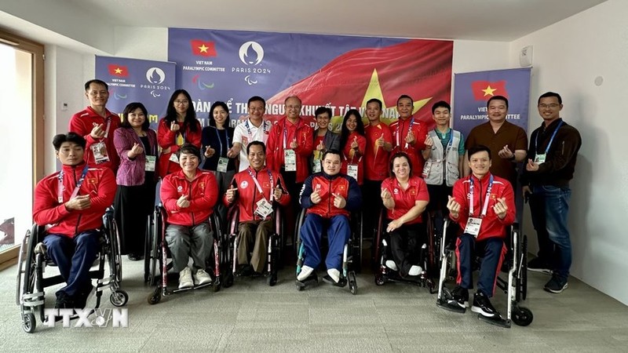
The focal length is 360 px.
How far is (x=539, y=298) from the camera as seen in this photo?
9.42 ft

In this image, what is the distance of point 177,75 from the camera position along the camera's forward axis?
14.4 ft

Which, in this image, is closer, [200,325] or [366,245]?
[200,325]

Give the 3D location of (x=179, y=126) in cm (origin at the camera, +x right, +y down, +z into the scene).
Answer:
(-126, -47, 341)

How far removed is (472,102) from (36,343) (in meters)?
4.56

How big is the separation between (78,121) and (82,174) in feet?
2.48

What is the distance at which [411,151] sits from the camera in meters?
3.57

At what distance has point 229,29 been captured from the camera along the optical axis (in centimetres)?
433

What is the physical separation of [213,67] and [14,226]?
8.92 ft

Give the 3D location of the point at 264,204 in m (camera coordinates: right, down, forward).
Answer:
(-0.42, 0.23, 3.05)

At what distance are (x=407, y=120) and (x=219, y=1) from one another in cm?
215

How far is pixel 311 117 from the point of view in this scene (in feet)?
14.8

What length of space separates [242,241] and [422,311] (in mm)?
1446

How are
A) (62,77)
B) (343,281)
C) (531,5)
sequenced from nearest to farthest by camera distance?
(343,281), (531,5), (62,77)

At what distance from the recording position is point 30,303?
2156 mm

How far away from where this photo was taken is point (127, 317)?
239 cm

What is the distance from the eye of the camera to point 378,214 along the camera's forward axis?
318 centimetres

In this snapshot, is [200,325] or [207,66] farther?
[207,66]

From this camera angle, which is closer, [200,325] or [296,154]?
[200,325]

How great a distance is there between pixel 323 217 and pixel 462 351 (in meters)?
1.41

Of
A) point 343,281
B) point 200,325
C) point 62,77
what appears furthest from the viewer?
point 62,77

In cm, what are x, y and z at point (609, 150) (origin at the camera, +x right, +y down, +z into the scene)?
(248, -22, 305)

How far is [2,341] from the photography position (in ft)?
6.88
